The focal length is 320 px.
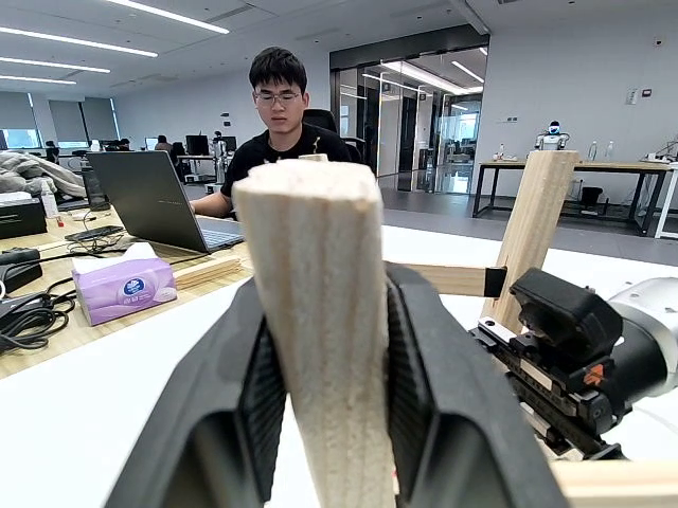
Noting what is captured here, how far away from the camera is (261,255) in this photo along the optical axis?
0.060 meters

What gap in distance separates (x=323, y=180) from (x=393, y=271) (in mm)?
31

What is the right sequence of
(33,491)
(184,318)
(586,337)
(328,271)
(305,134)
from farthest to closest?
(305,134)
(184,318)
(33,491)
(586,337)
(328,271)

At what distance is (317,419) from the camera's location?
0.077 metres

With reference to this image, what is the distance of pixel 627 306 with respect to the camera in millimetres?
196

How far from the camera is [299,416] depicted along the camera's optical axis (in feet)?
0.252

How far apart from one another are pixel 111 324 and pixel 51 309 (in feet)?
0.325

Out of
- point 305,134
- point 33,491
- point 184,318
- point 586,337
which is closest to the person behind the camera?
point 586,337

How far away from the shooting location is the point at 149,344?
0.382 metres

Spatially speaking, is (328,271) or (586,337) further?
(586,337)

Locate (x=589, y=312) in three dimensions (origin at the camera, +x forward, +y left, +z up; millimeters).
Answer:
(153, -120, -24)

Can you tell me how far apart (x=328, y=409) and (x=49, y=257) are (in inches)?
33.14

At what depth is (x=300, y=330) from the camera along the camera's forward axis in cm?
6.6

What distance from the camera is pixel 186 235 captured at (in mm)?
740

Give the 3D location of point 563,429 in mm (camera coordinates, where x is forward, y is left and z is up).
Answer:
(180, -126, -94)

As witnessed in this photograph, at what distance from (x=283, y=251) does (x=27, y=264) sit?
0.767 metres

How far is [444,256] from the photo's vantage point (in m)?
0.670

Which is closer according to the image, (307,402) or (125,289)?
(307,402)

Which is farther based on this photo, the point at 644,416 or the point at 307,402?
the point at 644,416

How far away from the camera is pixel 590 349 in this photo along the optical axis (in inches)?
6.31

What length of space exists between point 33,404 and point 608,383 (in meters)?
0.442

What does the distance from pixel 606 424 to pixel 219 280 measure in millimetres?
538

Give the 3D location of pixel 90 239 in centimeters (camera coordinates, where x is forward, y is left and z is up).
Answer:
(79.1, 60.7, 5.5)
